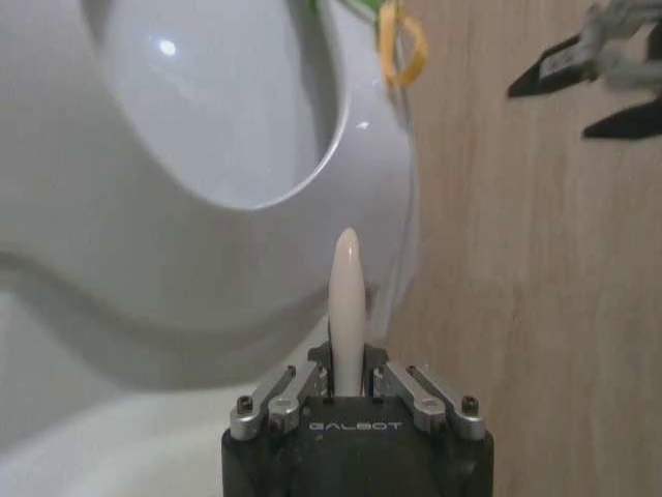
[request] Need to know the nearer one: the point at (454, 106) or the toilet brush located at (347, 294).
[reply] I'd say the toilet brush located at (347, 294).
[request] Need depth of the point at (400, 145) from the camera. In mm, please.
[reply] It's 331 millimetres away.
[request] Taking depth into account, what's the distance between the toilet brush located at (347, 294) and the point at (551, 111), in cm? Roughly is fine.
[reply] I'd say 54 centimetres.
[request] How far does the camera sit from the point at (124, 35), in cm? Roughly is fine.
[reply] Maybe 27 centimetres.
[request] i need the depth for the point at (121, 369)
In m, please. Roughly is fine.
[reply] 0.23 metres.
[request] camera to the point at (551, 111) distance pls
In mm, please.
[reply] About 547 millimetres from the camera.
